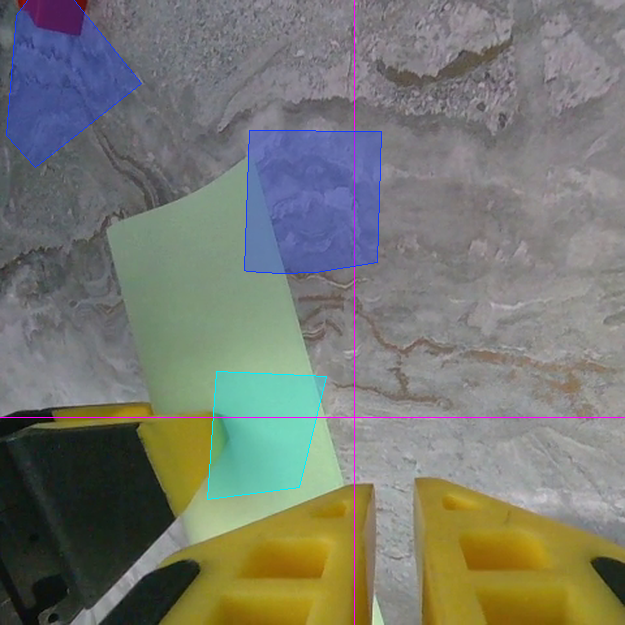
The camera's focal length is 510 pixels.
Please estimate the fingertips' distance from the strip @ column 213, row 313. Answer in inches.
5.5
